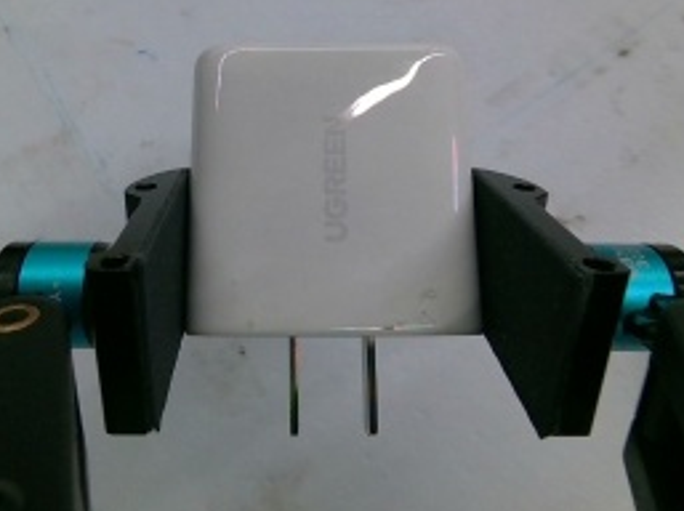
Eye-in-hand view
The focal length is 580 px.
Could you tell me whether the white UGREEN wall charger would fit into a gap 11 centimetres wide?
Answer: yes
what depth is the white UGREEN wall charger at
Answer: The camera is 9.8 centimetres from the white UGREEN wall charger.
